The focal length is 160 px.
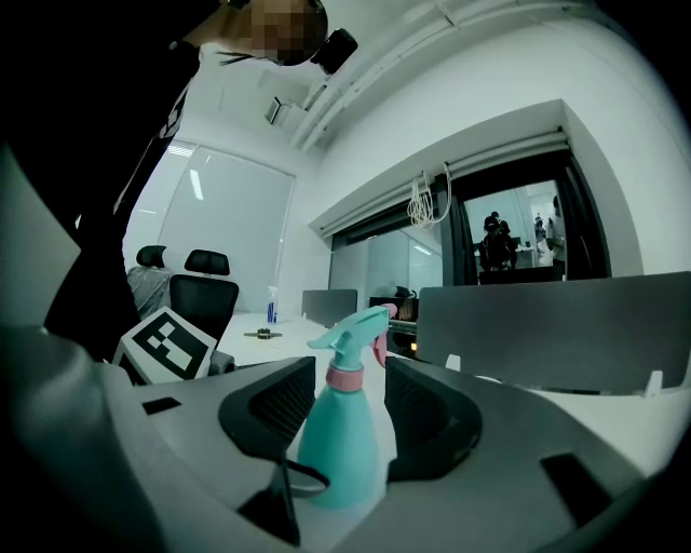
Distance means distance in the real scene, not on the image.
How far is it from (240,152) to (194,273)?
137.5 cm

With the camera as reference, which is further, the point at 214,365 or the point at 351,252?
the point at 351,252

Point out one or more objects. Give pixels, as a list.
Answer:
- bottle [343,444]

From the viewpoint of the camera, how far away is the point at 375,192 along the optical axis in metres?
1.120

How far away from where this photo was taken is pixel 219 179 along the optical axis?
4.128ft

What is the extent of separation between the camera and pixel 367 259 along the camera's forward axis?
2.182 metres

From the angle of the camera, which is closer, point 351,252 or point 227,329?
point 227,329

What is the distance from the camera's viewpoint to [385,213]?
1422 mm

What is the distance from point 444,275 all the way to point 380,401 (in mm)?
723

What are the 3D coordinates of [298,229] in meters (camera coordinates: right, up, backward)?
(-0.530, 0.547, -1.736)

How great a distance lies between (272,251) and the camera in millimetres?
1588

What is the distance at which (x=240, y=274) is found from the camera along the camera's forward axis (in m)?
1.398

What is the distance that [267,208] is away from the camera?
1.558 m

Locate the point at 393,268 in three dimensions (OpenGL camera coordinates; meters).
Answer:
(0.628, 0.137, -2.122)

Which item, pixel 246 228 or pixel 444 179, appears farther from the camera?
pixel 246 228

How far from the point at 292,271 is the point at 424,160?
1.501m

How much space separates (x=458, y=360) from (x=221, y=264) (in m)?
1.506

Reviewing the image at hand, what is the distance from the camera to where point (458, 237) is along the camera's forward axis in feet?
2.528
